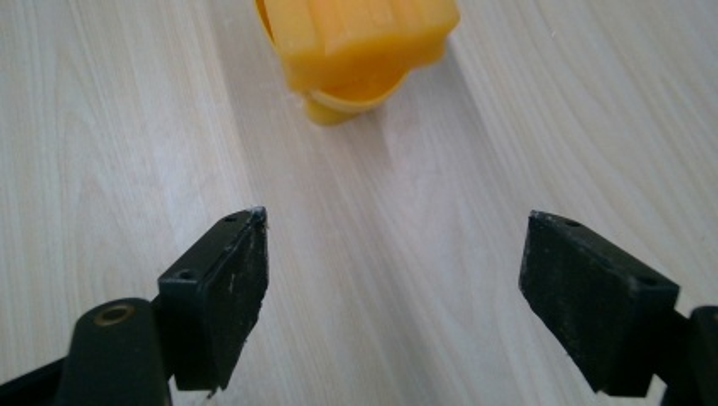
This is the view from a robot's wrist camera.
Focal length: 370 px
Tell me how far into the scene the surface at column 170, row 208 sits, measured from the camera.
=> about 202 mm
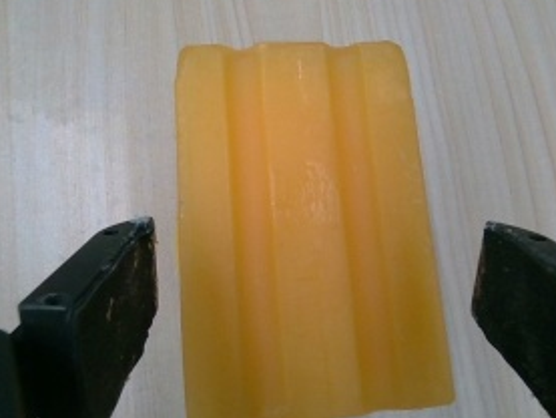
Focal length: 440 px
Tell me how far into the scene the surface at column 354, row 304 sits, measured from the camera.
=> about 117 mm
